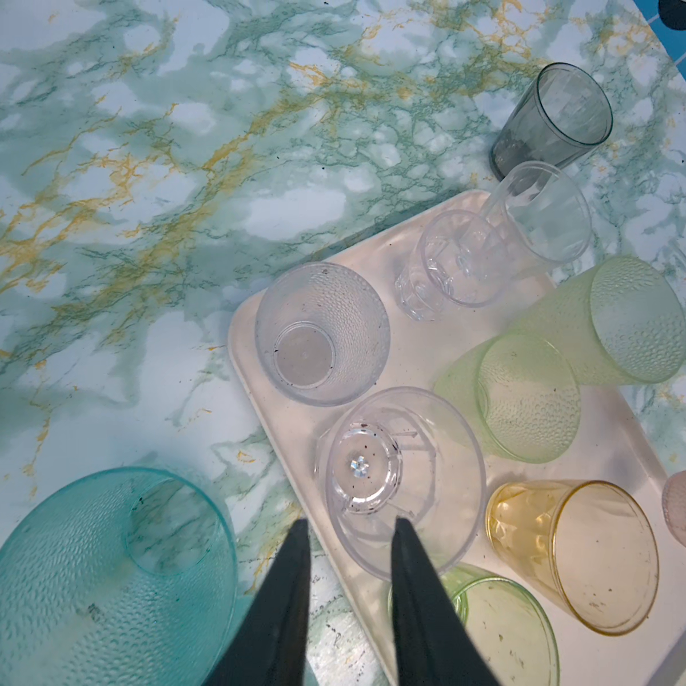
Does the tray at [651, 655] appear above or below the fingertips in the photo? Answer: Below.
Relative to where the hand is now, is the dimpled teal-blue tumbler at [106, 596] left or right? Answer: Left.
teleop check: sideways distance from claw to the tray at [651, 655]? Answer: Right by 23.0 centimetres.
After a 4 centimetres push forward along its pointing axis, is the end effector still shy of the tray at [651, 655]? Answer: Yes.
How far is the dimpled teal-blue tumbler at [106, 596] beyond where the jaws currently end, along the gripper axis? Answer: Approximately 5.3 centimetres.
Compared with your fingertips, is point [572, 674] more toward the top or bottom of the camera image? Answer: Bottom.
